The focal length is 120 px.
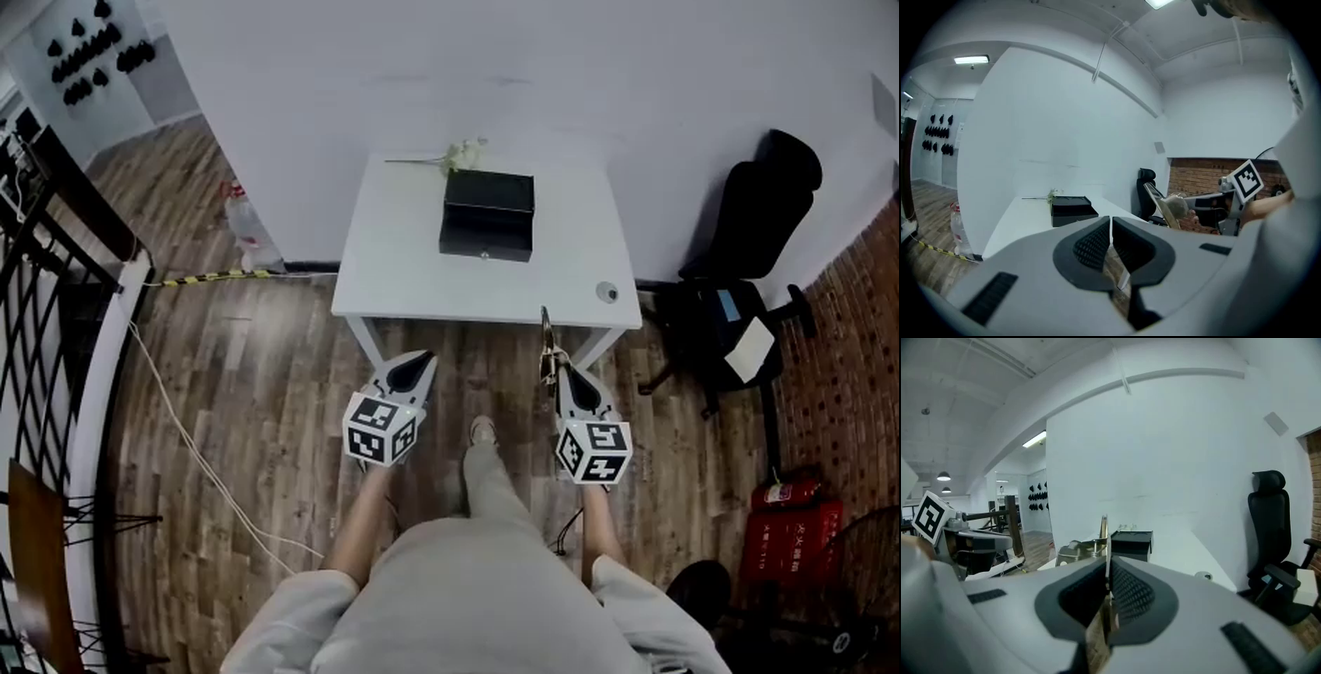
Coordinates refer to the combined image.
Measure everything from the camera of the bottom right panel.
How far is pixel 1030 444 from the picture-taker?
3.205 m

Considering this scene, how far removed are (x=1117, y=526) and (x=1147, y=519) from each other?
254 millimetres

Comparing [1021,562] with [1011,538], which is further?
[1021,562]

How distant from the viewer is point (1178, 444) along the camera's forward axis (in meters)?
0.747

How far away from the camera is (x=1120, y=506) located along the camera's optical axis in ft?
3.164

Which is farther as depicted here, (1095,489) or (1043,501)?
(1043,501)

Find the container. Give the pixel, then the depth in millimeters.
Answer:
(1132,542), 618 millimeters

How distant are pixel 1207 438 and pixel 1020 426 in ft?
7.901

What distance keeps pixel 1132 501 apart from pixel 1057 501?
2.697ft

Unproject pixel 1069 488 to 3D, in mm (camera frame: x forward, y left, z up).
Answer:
(1142, 417, 179)

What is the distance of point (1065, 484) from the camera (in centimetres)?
115.8

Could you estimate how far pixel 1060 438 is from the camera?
3.734ft

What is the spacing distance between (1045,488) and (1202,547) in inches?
187.46

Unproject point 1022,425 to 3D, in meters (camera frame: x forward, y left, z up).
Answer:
(1.343, 1.381, 1.248)

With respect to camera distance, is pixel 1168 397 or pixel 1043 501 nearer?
pixel 1168 397

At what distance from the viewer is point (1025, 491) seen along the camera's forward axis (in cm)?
444.7

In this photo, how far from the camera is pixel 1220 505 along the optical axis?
685 mm

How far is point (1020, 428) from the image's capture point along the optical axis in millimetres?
1369
